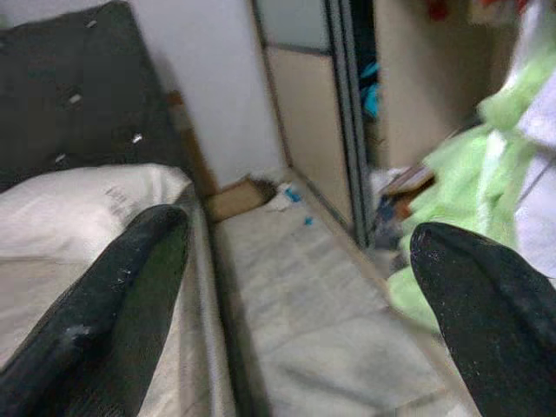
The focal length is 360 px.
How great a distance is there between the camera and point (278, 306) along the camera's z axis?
1150 mm

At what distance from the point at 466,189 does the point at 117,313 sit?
0.71 meters

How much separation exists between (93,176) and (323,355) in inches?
30.98

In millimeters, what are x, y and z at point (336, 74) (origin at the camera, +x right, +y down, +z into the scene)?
(155, -366, 957)

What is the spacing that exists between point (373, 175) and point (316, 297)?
0.42m

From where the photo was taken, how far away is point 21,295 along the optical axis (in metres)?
0.83

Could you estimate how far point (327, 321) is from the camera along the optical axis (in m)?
1.04

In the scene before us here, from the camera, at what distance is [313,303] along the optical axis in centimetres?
111.7

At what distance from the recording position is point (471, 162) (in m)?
0.65

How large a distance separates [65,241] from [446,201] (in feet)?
2.87

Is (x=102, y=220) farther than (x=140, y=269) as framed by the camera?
Yes

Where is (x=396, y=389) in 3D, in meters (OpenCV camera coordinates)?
(0.282, 0.436, 0.850)

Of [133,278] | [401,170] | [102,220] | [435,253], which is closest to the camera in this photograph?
[133,278]

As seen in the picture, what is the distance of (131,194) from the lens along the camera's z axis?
2.940 ft

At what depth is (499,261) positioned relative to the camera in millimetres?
71

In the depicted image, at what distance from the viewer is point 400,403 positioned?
0.83 metres

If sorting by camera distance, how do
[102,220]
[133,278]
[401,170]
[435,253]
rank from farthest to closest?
[401,170] → [102,220] → [435,253] → [133,278]

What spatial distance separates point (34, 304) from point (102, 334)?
3.006ft

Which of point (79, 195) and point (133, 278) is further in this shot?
point (79, 195)

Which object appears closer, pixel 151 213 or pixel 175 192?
pixel 151 213

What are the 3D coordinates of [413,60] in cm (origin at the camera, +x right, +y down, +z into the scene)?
(36.7, -40.7, 96.0)

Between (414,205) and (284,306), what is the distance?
1.817ft

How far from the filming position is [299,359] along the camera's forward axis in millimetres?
967
